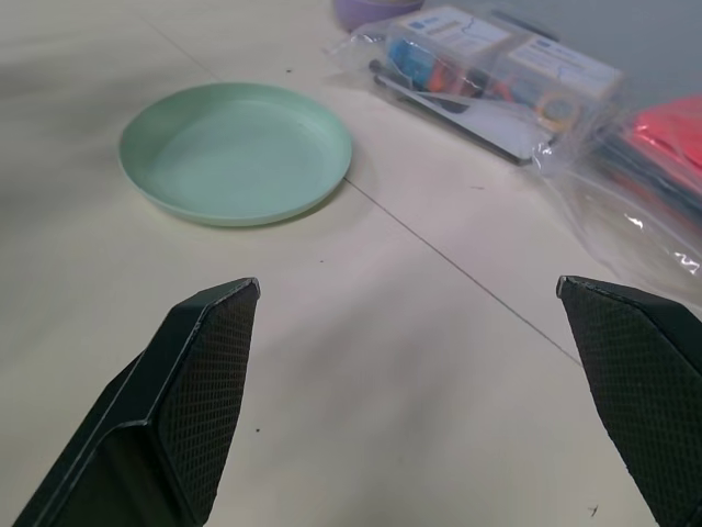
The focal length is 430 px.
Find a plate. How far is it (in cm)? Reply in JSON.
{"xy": [237, 154], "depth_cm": 38.1}
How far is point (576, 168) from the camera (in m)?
0.383
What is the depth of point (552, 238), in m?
0.367
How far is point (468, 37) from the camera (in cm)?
49.3
